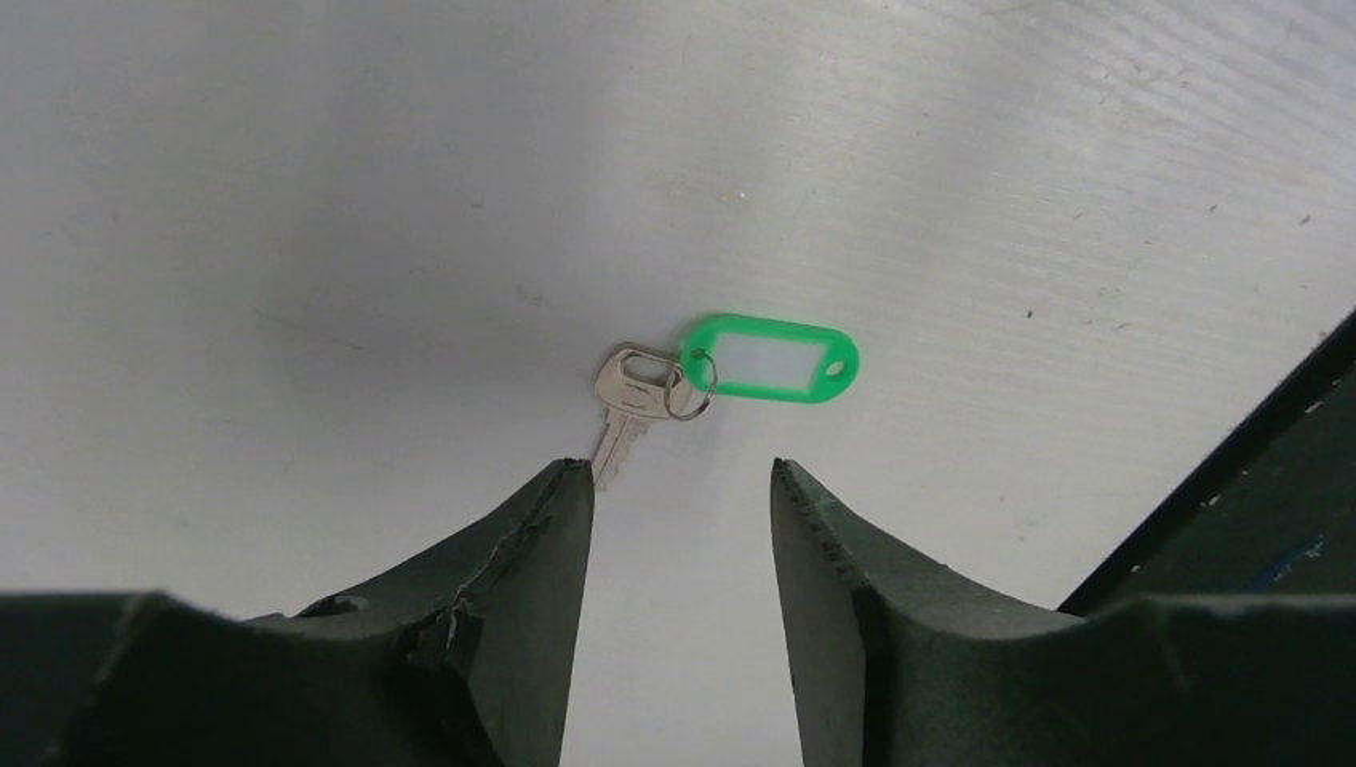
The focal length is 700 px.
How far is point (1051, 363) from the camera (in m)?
0.196
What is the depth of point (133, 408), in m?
0.169
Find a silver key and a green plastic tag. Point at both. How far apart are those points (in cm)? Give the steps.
Silver key: pixel (634, 395), depth: about 18.5 cm
Green plastic tag: pixel (789, 360), depth: about 18.4 cm
Offset in the image plane: about 4.2 cm
Depth offset = 18.5 - 18.4 = 0.1 cm
Total distance = sqrt(offset in the image plane^2 + depth offset^2) = sqrt(4.2^2 + 0.1^2) = 4.2 cm
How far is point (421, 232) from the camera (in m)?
0.151
